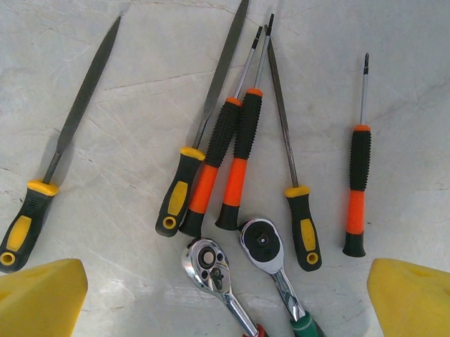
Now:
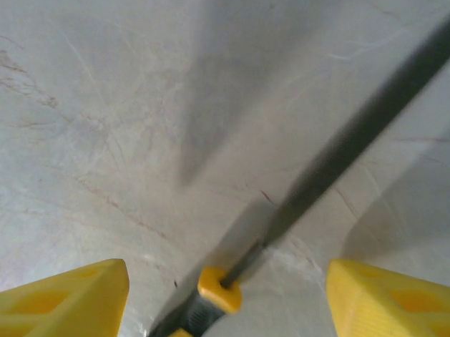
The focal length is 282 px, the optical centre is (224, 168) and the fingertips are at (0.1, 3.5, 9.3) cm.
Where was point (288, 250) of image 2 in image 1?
[78, 158]
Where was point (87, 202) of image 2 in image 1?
out of view
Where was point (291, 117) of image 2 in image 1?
[56, 89]
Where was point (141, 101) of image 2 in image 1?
out of view
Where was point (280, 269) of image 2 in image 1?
[77, 170]
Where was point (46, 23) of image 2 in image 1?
out of view
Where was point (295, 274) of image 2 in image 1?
[86, 171]
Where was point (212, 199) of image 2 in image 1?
[30, 139]
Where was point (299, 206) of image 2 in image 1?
[71, 130]
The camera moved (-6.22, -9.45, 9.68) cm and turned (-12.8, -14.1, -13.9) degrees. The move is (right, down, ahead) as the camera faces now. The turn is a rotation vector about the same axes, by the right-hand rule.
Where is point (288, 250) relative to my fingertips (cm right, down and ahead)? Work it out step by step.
In image 1: (78, 158)
Lens distortion: small
Corrected for the turn = (78, 158) rotated by (12.8, 14.1, 13.9) degrees = (166, 72)
Parallax in y = 72 - 250 = -178 px
Pixels from centre = 72 - 168 = -96 px
Depth = (focal length * move down - pixels from centre * move ahead) / parallax = (282 * (-9.45) - (-96) * 9.68) / (-178) = (-2664.9 - (-929.28)) / (-178) = -1735.62 / (-178) = 9.8 cm
Right of the camera = (x - centre x) * depth / focal length = (288 - 224) * 9.8 / 282 = 2.2 cm
Down from the camera = (y - centre y) * depth / focal length = (250 - 168) * 9.8 / 282 = 2.8 cm
Offset = (right, down, depth) - fingertips = (2.2, 2.8, 9.8) - (0.1, 3.5, 9.3) = (2.1, -0.7, 0.5) cm
Between the fingers? maybe
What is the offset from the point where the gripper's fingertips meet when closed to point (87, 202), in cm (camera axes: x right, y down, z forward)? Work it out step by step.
In image 1: out of view, so can't triangulate
Depth ~ 10.4 cm
Right of the camera = (x - centre x) * depth / focal length = (87 - 224) * 10.4 / 282 = -5.1 cm
Down from the camera = (y - centre y) * depth / focal length = (202 - 168) * 10.4 / 282 = 1.3 cm
Offset = (right, down, depth) - fingertips = (-5.1, 1.3, 10.4) - (0.1, 3.5, 9.3) = (-5.2, -2.2, 1.1) cm
Between the fingers? no
